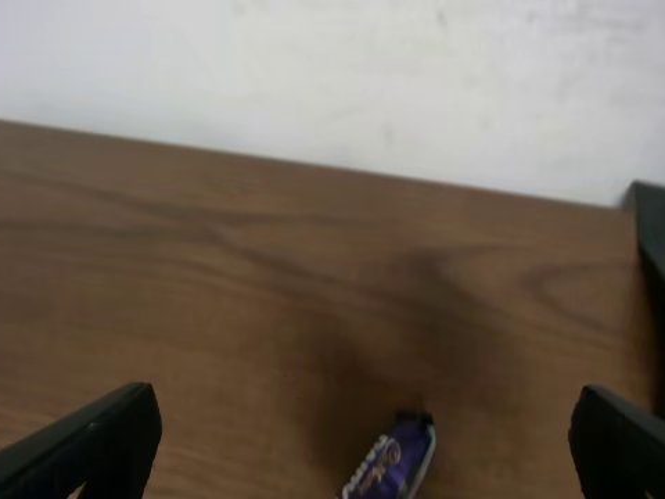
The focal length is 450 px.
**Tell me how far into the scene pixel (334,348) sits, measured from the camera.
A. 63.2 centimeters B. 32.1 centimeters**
B

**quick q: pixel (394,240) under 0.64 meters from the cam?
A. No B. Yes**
B

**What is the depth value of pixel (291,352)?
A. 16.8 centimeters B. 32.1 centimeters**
B

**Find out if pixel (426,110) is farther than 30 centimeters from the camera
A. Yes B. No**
A

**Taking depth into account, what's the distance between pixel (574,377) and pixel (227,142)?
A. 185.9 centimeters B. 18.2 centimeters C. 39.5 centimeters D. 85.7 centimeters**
C

